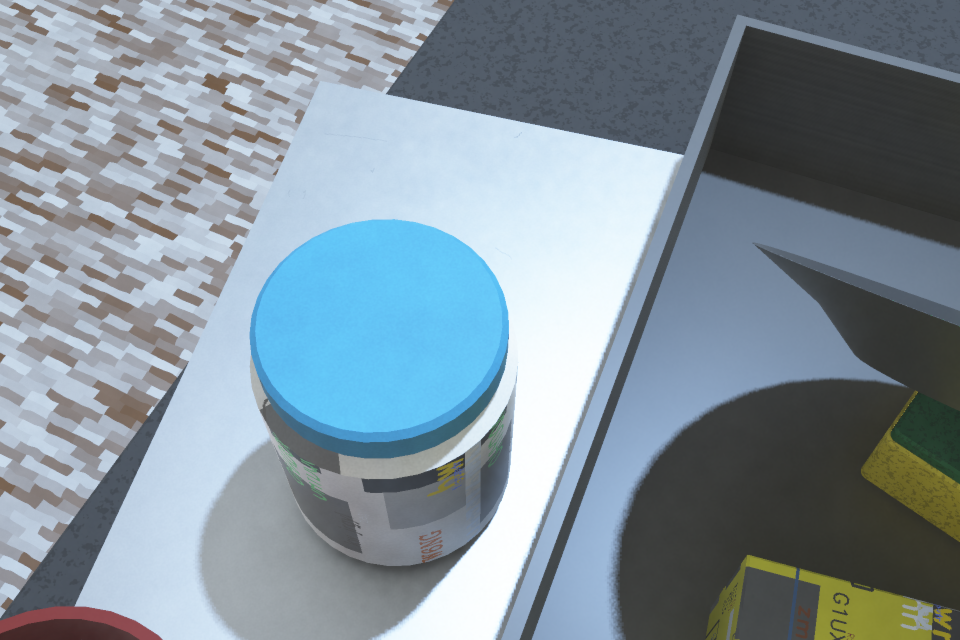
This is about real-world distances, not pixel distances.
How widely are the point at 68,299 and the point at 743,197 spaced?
1287 mm

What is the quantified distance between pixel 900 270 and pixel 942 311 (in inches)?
2.69

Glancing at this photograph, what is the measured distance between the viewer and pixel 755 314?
1.372 ft

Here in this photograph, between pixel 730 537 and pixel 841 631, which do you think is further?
pixel 730 537

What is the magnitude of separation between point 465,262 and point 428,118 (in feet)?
0.601

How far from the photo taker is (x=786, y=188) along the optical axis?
45.1 centimetres

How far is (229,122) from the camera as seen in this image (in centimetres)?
169.6

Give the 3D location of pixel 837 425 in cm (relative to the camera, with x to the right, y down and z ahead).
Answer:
(13.5, 4.0, 39.3)

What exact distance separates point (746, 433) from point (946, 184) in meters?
0.139

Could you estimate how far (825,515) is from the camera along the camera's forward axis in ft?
1.230

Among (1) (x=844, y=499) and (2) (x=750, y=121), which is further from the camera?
(2) (x=750, y=121)

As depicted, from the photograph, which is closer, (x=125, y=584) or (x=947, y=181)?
(x=125, y=584)

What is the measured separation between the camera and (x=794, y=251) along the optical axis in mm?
434

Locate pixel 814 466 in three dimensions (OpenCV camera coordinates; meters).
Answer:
(0.123, 0.054, 0.384)

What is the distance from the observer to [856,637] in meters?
0.296

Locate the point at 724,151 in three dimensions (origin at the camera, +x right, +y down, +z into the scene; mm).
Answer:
(108, -74, 460)

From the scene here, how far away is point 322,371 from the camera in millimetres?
289

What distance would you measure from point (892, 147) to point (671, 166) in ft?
0.298

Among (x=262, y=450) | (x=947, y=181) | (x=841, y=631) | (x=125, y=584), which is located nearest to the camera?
(x=841, y=631)

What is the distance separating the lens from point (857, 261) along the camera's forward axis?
431mm

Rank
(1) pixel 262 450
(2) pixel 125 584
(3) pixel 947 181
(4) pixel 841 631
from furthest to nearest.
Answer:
(3) pixel 947 181 > (1) pixel 262 450 > (2) pixel 125 584 > (4) pixel 841 631

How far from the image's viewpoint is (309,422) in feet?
0.927

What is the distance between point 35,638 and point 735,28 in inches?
12.40
